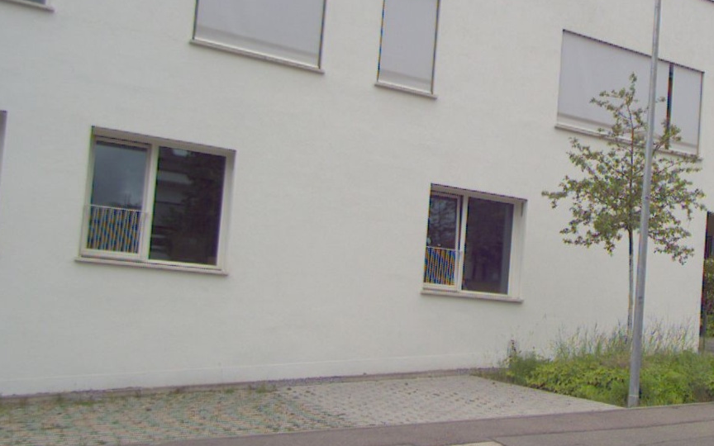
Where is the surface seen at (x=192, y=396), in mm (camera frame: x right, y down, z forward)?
(-2137, 2215, 11181)

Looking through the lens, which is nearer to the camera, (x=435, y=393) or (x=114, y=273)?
(x=435, y=393)

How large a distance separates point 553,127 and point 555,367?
557cm

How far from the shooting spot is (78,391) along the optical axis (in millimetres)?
11824

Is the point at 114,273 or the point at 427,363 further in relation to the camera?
the point at 427,363

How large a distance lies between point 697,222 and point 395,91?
752 centimetres

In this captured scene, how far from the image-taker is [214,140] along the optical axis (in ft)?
43.5

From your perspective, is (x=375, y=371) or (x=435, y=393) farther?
(x=375, y=371)

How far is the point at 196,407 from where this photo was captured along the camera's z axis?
9.93 m

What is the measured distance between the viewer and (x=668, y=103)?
16933 millimetres

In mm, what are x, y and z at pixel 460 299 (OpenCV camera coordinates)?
(1913, 1340, 14741)

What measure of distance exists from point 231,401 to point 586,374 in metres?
4.92

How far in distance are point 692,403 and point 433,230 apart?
8935 mm

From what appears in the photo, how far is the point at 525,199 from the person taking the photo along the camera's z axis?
15354 mm

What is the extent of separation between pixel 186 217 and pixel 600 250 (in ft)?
80.9

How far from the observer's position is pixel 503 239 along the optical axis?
15.8 meters

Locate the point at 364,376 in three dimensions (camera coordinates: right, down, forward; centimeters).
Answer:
(14, 235, 1298)

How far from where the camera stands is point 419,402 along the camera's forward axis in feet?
32.9

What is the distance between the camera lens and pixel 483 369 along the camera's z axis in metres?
13.5

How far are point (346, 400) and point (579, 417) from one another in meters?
2.94

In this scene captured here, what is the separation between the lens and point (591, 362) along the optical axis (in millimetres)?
11716

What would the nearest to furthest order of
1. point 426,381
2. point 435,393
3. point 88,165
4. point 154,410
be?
point 154,410, point 435,393, point 426,381, point 88,165

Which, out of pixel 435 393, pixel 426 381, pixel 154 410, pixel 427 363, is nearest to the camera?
pixel 154 410
